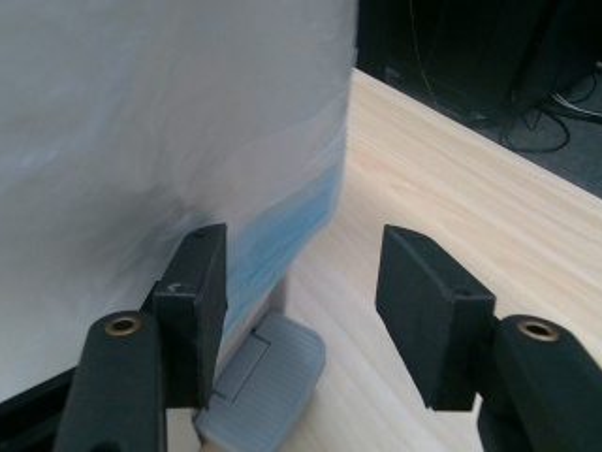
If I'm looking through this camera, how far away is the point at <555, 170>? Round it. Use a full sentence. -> Seen from the camera, the point at <555, 170> lies at a depth of 144 cm.
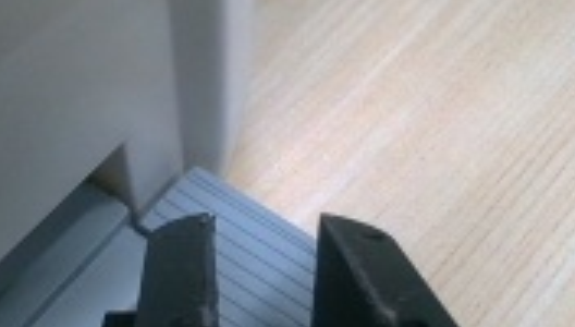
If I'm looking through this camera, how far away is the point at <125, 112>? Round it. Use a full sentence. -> Seen from the camera, the point at <125, 112> lies at a depth of 10 cm.
